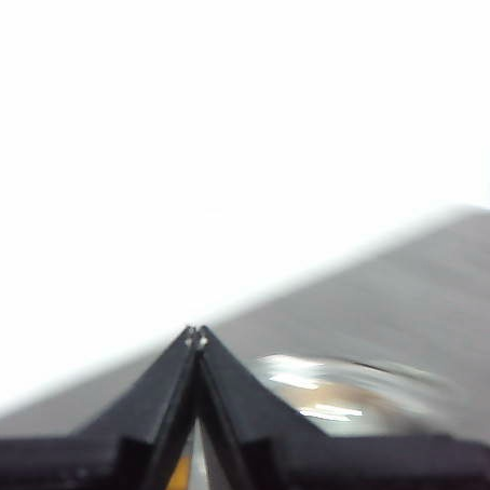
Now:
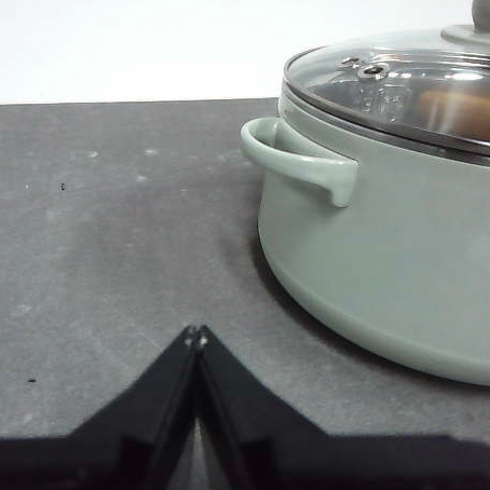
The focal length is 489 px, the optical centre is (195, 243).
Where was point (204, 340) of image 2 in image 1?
on the gripper
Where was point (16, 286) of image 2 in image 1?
out of view
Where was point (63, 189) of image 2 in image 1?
out of view
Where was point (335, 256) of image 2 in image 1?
out of view
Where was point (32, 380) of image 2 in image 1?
out of view
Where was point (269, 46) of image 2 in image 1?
[140, 289]
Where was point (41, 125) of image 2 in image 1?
out of view
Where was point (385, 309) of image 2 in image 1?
out of view
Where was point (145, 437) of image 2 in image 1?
on the gripper
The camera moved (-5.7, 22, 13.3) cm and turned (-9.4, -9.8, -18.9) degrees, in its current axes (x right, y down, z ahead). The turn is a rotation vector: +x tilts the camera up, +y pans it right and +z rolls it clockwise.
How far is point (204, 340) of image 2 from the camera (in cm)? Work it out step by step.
In image 1: it moves with the camera, so can't triangulate
Depth by eye ≈ 12.1 cm
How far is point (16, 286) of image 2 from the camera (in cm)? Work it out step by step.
In image 1: out of view, so can't triangulate
Depth by eye ≈ 34.0 cm
